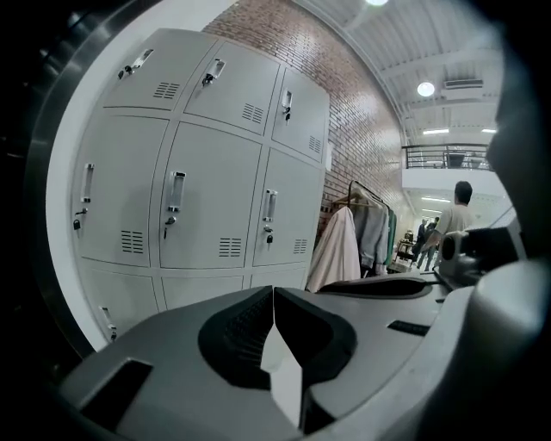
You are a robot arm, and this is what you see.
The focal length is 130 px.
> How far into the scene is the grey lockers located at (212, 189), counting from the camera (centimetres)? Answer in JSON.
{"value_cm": 34.9}
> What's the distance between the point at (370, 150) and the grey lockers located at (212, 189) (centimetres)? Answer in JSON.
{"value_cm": 252.2}
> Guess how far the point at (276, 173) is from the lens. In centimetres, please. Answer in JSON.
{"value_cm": 44.9}
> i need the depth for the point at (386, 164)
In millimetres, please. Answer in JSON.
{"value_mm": 2201}
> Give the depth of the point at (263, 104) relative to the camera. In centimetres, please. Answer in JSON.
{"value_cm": 40.0}
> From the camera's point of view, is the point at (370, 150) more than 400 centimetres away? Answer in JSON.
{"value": false}
